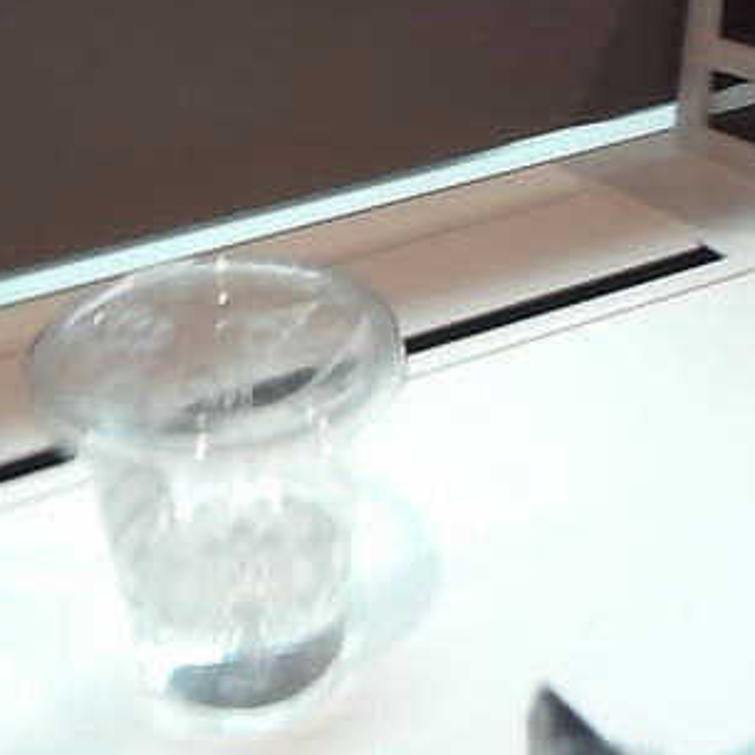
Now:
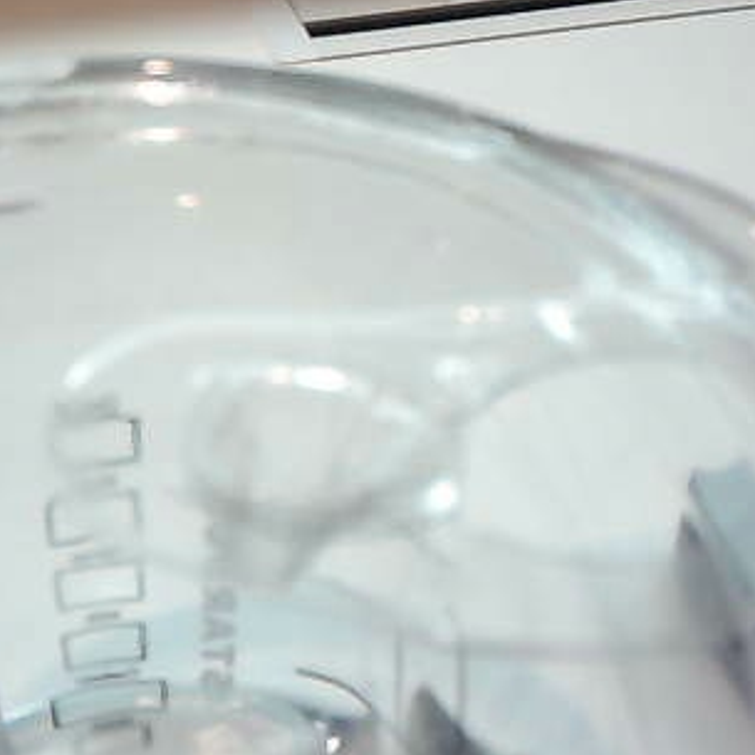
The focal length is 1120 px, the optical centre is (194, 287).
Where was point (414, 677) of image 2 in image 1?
out of view
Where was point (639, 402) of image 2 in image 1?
out of view
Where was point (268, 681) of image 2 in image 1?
out of view
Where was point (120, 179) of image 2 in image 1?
out of view
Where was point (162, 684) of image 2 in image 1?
out of view
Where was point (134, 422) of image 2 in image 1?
out of view
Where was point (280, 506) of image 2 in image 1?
out of view
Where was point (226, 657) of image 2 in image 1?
out of view
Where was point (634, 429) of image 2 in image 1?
out of view
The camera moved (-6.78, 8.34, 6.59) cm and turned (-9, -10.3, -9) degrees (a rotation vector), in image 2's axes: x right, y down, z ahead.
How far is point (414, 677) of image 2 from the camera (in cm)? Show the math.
Same point in image 1: out of view, so can't triangulate
Estimated depth ≈ 16.2 cm
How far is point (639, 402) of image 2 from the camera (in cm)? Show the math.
Same point in image 1: out of view, so can't triangulate
Estimated depth ≈ 21.5 cm
